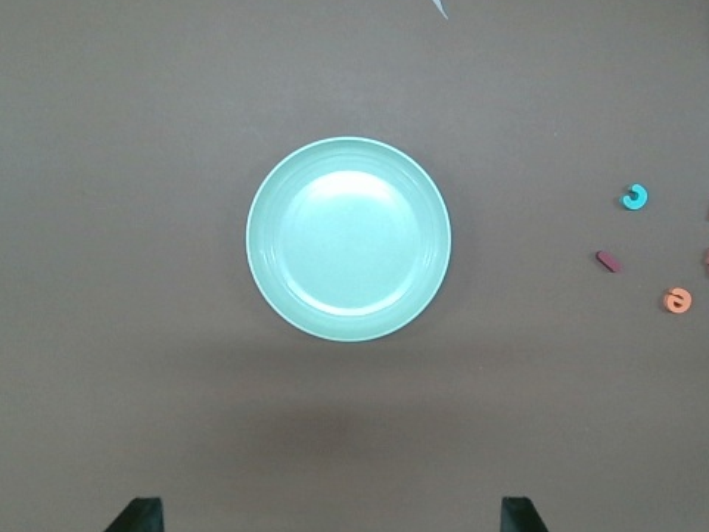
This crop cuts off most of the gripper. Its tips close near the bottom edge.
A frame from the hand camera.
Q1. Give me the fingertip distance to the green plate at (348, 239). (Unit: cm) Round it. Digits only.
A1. 42

